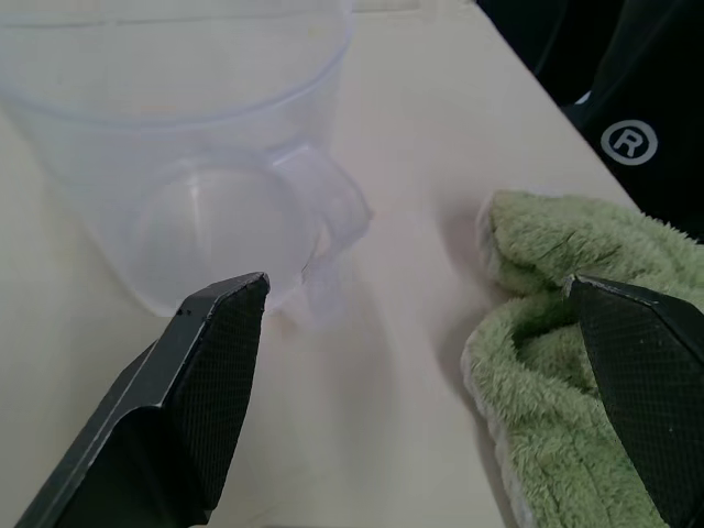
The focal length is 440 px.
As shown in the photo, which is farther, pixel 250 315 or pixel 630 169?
pixel 630 169

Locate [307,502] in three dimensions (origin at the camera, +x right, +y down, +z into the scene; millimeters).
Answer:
(-12, 77, 137)

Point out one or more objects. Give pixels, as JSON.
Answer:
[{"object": "green cloth", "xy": [573, 330]}, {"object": "small clear cup", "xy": [188, 164]}]

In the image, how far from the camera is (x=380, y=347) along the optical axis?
17.1 cm

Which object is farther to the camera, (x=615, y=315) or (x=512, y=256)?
(x=512, y=256)

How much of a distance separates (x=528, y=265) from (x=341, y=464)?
10.7 centimetres

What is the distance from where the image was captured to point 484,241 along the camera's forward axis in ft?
0.651

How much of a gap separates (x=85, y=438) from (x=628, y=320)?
0.296 feet

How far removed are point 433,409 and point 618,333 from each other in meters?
0.090

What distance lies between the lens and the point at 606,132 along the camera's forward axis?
1.360 feet

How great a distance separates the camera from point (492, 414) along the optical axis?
0.154 meters

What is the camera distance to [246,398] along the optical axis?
0.276ft

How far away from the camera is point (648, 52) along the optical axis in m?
0.366

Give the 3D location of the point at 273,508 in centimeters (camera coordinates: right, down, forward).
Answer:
(-2.3, 7.8, 13.4)

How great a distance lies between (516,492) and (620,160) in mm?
385

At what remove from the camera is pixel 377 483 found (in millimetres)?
144

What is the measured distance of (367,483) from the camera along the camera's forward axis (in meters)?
0.144
